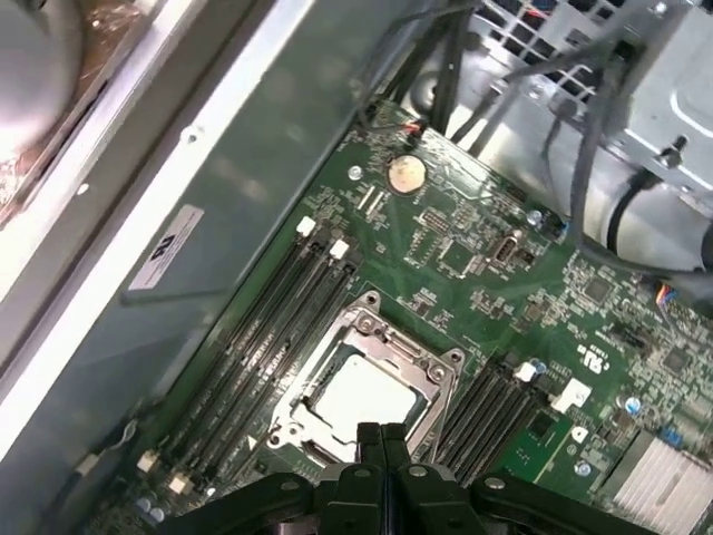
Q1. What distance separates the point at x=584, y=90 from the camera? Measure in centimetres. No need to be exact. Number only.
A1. 24

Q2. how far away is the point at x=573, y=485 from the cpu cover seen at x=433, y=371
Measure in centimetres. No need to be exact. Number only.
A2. 10

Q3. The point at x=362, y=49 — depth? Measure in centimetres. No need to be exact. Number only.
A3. 18

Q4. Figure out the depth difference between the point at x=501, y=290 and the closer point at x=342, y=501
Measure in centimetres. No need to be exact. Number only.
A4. 14

